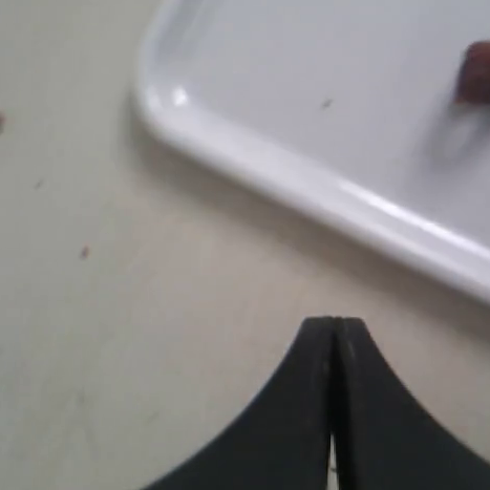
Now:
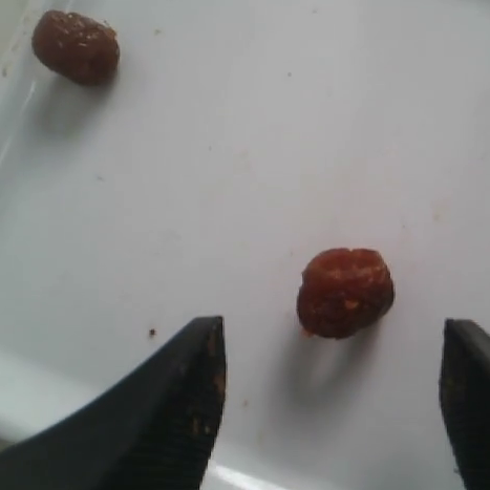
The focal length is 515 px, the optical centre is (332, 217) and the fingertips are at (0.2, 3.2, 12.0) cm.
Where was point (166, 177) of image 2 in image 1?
out of view
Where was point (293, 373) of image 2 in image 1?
[435, 140]
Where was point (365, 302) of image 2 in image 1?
out of view
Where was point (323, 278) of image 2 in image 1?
[488, 48]
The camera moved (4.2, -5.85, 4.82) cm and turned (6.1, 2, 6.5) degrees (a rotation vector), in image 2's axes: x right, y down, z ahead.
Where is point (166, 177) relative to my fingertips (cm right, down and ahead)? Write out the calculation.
In image 1: out of view, so can't triangulate
Estimated depth ≈ 16.8 cm
Right of the camera = (x − centre x) × depth ÷ focal length = (166 − 332) × 16.8 ÷ 515 = -5.4 cm
Down from the camera = (y − centre y) × depth ÷ focal length = (177 − 217) × 16.8 ÷ 515 = -1.3 cm
From the fingertips = (right, down, depth) − fingertips = (-5.4, -1.3, 16.8) − (0.2, 3.2, 12.0) = (-5.6, -4.5, 4.8) cm
Between the fingers? no
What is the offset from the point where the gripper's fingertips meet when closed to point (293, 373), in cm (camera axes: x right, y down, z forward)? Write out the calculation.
In image 1: (435, 140)
Lens distortion: small
With the camera's turn undone = (435, 140) rotated by (-6.1, -2, -6.5) degrees = (409, 186)
Shift in y = 186 − 373 = -187 px
Pixels from centre = 186 − 217 = -31 px
Depth = (focal length × move down − pixels from centre × move ahead) ÷ shift = (515 × (-5.85) − (-31) × 4.82) ÷ (-187) = (-3012.75 − (-149.42)) ÷ (-187) = -2863.33 ÷ (-187) = 15.3 cm
Right of the camera = (x − centre x) × depth ÷ focal length = (293 − 332) × 15.3 ÷ 515 = -1.2 cm
Down from the camera = (y − centre y) × depth ÷ focal length = (373 − 217) × 15.3 ÷ 515 = 4.6 cm
From the fingertips = (right, down, depth) − fingertips = (-1.2, 4.6, 15.3) − (0.2, 3.2, 12.0) = (-1.4, 1.4, 3.3) cm
Between the fingers? no
